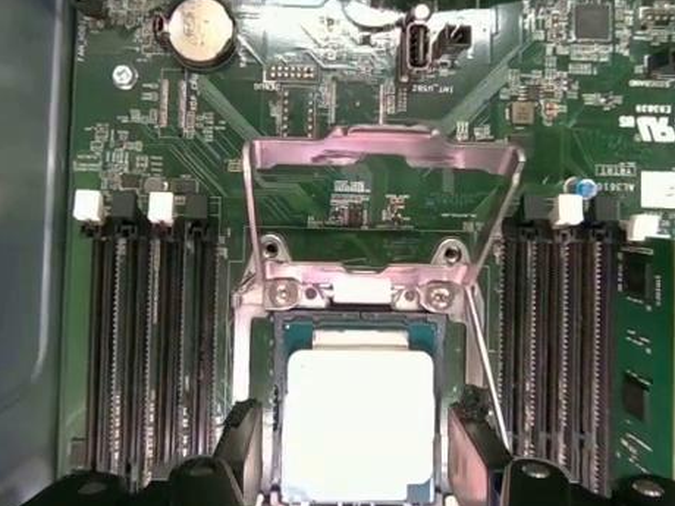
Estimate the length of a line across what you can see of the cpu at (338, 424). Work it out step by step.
Real span ≈ 4.5 cm
Edge pixels: (282, 423), (433, 426)
Apparent span = √((433 − 282)² + (426 − 423)²) = 151 px
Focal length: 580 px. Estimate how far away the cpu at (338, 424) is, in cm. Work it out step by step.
Depth = focal length × real span ÷ apparent span = 580 × 4.5 ÷ 151 = 17.3 cm
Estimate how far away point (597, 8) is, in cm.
18.5
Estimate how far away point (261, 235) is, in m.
0.180
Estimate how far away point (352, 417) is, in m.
0.170
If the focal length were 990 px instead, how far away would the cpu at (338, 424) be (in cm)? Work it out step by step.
Depth = focal length × real span ÷ apparent span = 990 × 4.5 ÷ 151 = 29.5 cm
